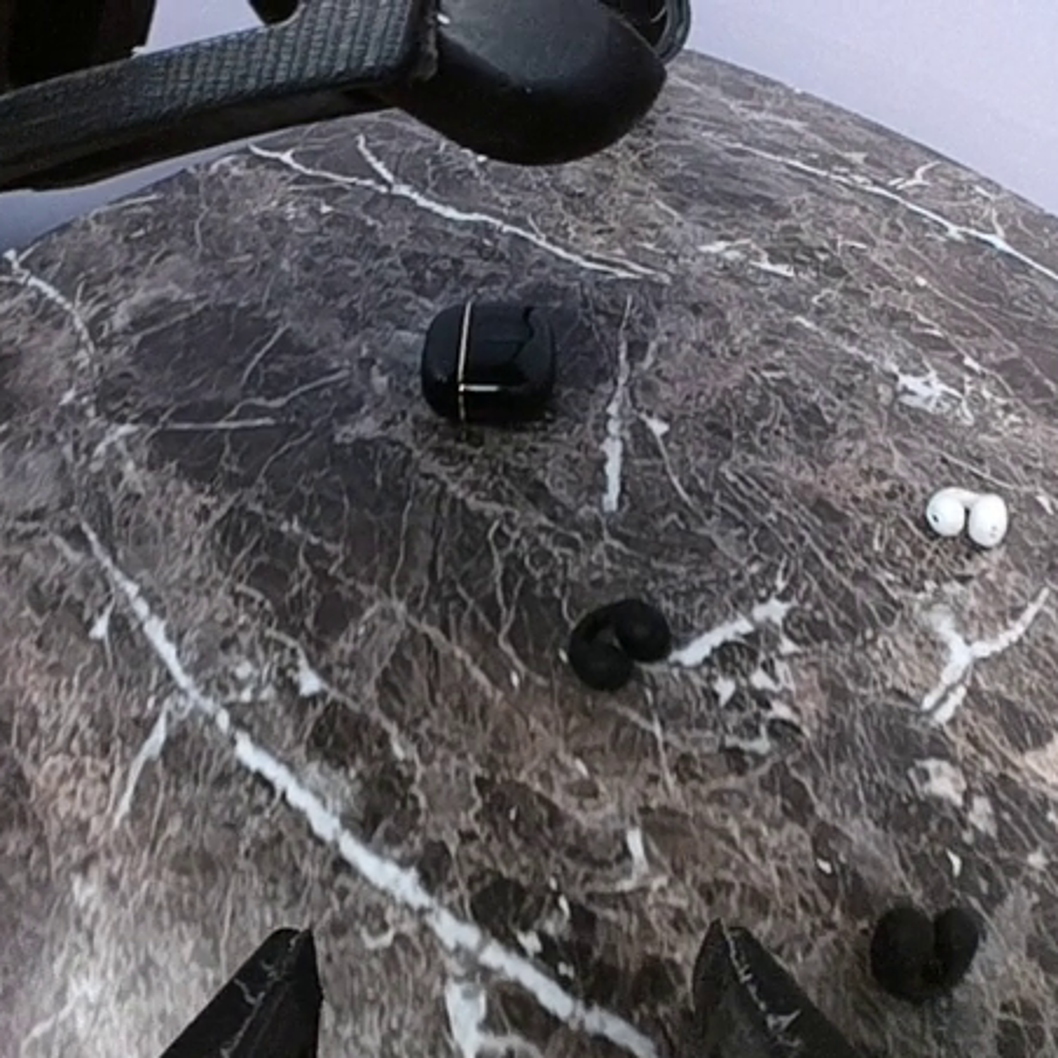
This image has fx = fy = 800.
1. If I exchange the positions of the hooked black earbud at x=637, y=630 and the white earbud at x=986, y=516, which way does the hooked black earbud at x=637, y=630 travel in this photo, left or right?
right
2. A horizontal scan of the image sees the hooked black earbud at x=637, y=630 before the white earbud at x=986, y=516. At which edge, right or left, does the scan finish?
right
